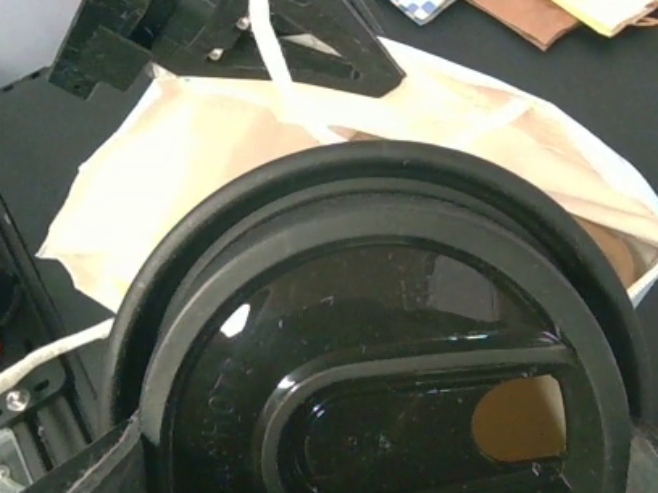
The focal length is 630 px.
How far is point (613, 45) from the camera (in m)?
0.605
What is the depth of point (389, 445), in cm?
9.3
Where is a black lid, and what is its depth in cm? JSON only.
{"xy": [358, 319], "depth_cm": 9.1}
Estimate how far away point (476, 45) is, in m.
0.618
